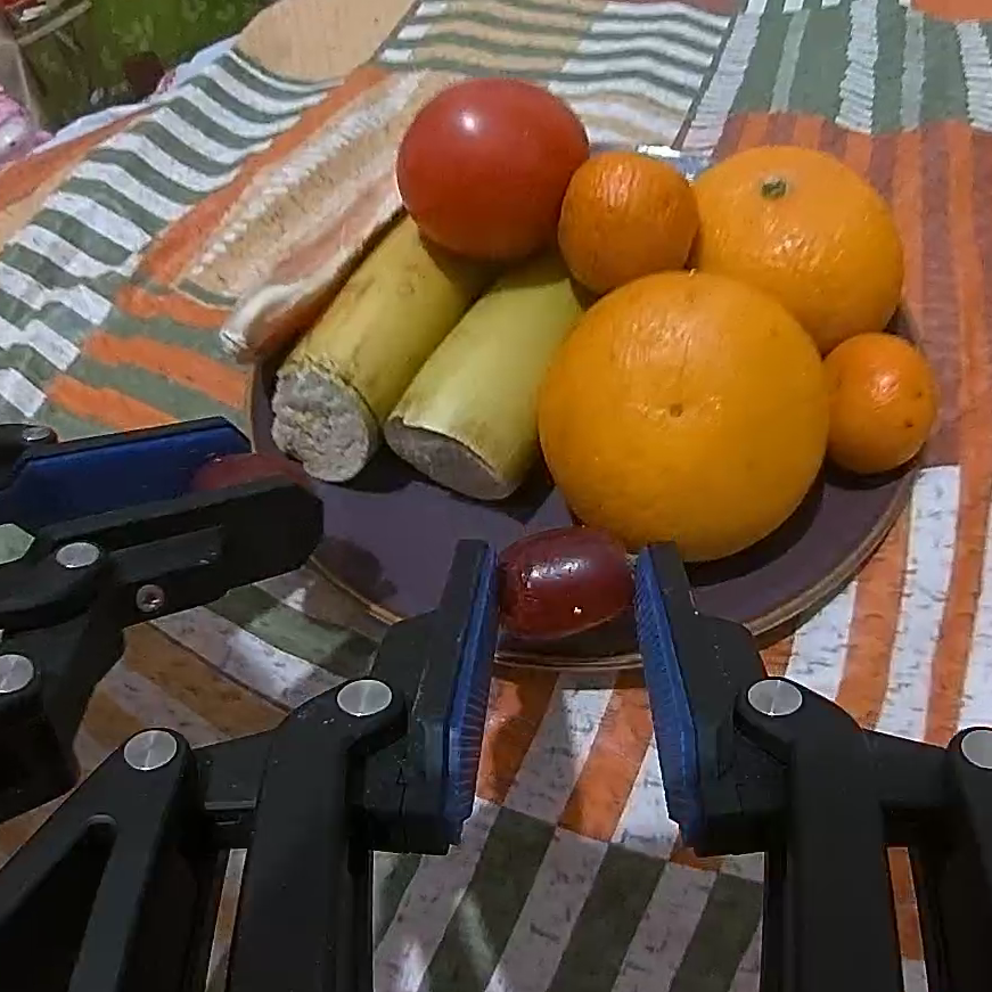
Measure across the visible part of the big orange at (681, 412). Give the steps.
Real size ≈ 6.0 cm
Opposite edges: (563, 345), (810, 485)
Size in the image = √((810 − 563)² + (485 − 345)²) = 284 px
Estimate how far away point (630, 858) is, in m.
0.122
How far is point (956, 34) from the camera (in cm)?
29.9
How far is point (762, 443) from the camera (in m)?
0.135
